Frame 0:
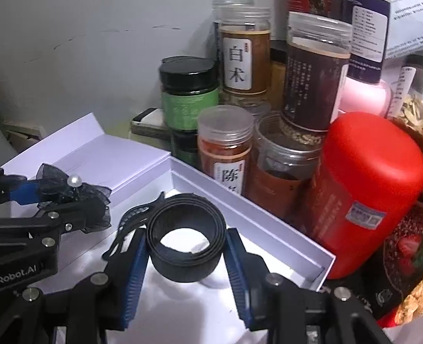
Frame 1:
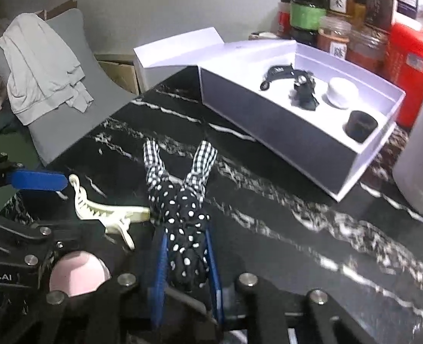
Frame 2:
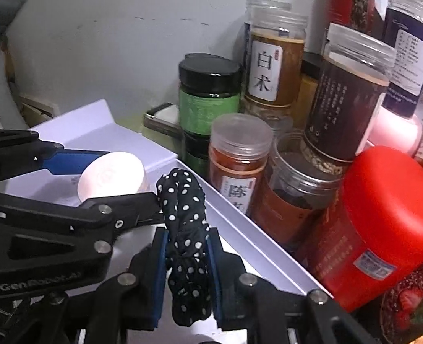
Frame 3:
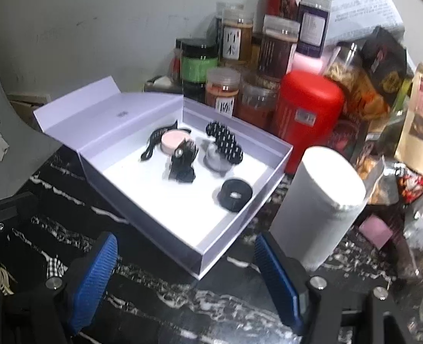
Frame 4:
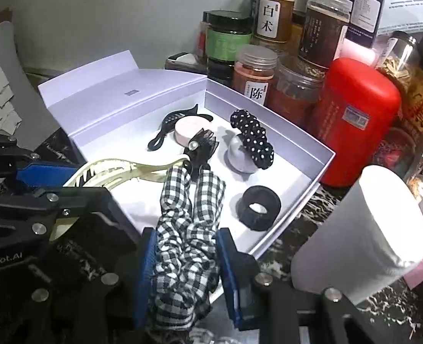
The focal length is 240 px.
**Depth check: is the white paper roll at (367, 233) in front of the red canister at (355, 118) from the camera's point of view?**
Yep

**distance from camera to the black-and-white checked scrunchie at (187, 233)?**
11.3 cm

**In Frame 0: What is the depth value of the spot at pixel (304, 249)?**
20.6 cm

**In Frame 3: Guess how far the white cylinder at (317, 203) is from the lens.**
18.9 cm

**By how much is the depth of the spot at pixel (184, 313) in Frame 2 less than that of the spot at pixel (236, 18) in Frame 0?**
11.7 cm

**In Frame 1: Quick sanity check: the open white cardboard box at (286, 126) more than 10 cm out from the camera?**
Yep

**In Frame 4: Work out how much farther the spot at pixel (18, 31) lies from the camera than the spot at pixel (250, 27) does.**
34.2 cm

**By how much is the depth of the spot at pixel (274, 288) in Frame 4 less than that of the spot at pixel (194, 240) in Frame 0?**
18.9 cm

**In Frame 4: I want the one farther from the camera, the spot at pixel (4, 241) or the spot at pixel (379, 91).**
The spot at pixel (379, 91)

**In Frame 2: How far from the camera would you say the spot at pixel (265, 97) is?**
23.4 cm

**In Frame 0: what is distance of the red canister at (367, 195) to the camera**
14.0 cm

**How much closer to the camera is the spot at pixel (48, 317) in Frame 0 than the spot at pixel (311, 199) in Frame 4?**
22.8 cm

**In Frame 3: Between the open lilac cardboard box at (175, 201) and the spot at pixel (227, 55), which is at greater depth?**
The spot at pixel (227, 55)

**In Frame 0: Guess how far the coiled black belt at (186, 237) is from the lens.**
26.5 cm

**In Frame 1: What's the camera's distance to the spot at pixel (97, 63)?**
82.9 cm

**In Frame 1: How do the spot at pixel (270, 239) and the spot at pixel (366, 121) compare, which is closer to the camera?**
The spot at pixel (270, 239)

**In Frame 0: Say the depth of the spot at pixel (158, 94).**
43.6 cm

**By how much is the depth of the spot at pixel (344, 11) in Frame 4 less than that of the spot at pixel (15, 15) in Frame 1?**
96.4 cm

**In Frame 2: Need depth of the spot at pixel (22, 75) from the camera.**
70.4 cm

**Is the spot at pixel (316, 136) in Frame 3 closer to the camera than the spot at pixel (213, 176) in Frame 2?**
Nope

